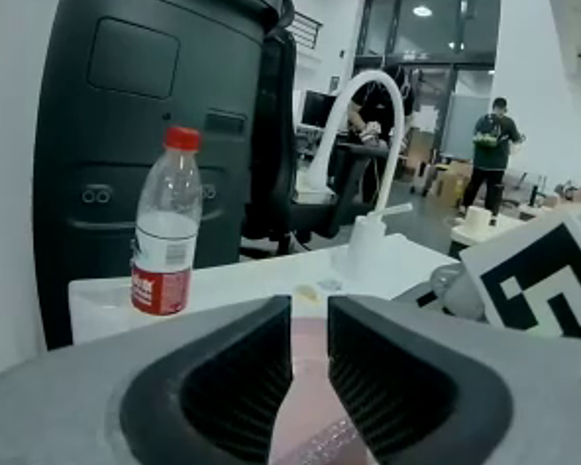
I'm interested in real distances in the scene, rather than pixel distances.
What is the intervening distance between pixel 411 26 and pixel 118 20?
6.34 meters

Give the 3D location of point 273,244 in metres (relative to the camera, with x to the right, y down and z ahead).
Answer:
(-0.075, 0.054, 1.355)

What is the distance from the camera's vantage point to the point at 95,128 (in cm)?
44.6

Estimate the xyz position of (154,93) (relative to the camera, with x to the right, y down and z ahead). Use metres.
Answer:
(-0.261, -0.248, 0.485)

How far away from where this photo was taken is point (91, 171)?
473mm

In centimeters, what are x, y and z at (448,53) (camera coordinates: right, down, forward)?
(291.5, -314.0, 427.7)

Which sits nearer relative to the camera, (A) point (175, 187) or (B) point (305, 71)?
(A) point (175, 187)

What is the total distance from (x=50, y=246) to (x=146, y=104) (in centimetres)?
31.6

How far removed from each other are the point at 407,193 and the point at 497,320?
4.80m

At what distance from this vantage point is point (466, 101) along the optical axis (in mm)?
4321

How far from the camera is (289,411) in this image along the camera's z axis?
295 mm

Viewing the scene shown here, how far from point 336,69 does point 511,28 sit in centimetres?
382.5

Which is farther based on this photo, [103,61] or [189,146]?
[103,61]

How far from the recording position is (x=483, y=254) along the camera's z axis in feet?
0.46

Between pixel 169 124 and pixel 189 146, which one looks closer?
pixel 189 146

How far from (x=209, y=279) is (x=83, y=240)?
28.3cm

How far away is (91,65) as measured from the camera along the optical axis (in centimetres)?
39.4

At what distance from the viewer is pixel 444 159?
15.711ft

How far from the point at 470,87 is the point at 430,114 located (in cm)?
90.3

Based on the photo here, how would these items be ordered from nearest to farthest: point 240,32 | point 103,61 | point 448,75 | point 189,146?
point 189,146
point 103,61
point 240,32
point 448,75

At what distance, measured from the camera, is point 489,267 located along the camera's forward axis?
135 millimetres

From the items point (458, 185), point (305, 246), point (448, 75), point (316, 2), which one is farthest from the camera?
point (316, 2)

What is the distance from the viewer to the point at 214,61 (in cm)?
54.3
